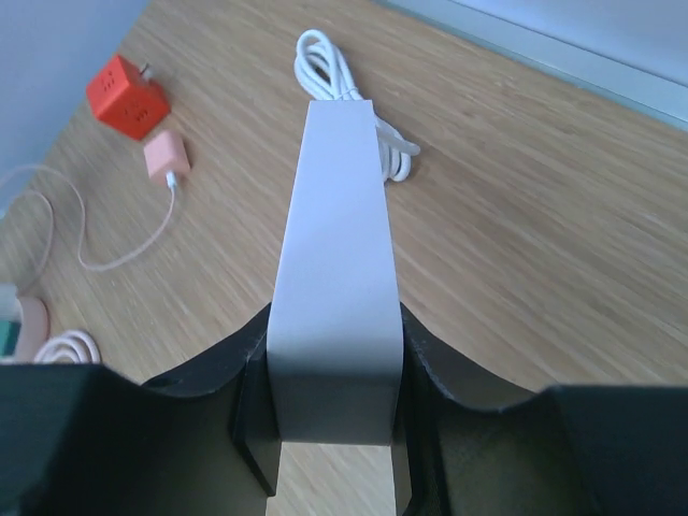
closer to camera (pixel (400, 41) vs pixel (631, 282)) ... Pixel (631, 282)
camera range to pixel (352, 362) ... 95 millimetres
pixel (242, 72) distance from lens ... 456 millimetres
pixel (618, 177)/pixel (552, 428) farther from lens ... Pixel (618, 177)
